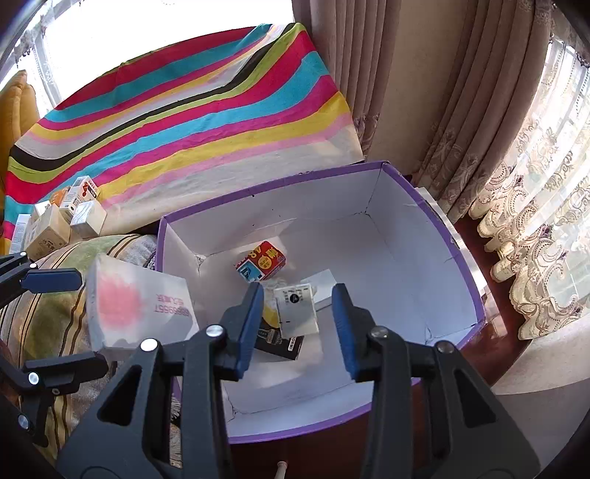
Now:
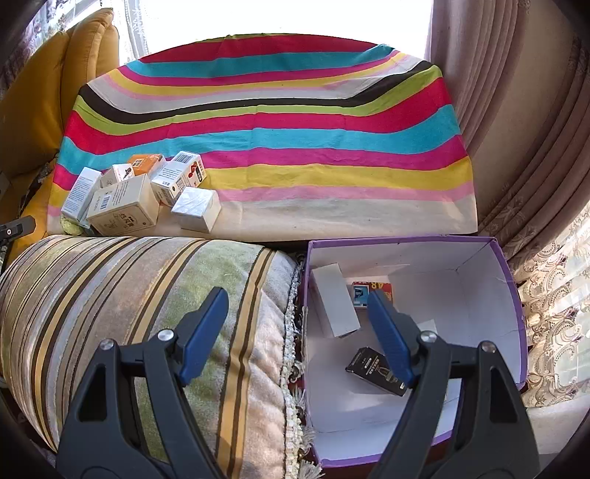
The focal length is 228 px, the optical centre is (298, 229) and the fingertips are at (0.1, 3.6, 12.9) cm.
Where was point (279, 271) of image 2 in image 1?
[137, 249]
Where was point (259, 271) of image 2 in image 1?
[118, 250]
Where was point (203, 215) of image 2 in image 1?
[87, 220]
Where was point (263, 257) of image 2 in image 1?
[126, 240]
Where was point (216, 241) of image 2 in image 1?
[96, 238]
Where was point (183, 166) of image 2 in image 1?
[78, 188]
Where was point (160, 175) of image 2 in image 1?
[64, 201]
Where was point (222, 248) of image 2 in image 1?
[95, 241]
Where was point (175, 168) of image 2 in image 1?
[73, 191]
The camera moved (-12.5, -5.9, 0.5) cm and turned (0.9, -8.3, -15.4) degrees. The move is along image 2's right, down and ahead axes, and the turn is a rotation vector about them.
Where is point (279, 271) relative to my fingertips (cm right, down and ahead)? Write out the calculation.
Same point in image 1: (137, 249)
Lens distortion: too large to triangulate
Depth by eye ≈ 21.7 cm
Right of the camera = (x - centre x) * depth / focal length = (279 - 298) * 21.7 / 228 = -1.8 cm
Down from the camera = (y - centre y) * depth / focal length = (271 - 229) * 21.7 / 228 = 4.0 cm
From the fingertips = (right, down, depth) - fingertips = (-1.8, 4.0, 21.7) - (0.1, 3.6, 12.9) = (-1.9, 0.4, 8.8) cm
Between the fingers? no
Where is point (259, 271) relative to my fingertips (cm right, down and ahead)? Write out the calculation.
Same point in image 1: (118, 250)
Lens distortion: too large to triangulate
Depth by eye ≈ 20.1 cm
Right of the camera = (x - centre x) * depth / focal length = (259 - 298) * 20.1 / 228 = -3.4 cm
Down from the camera = (y - centre y) * depth / focal length = (271 - 229) * 20.1 / 228 = 3.7 cm
From the fingertips = (right, down, depth) - fingertips = (-3.4, 3.7, 20.1) - (0.1, 3.6, 12.9) = (-3.5, 0.1, 7.2) cm
Between the fingers? no
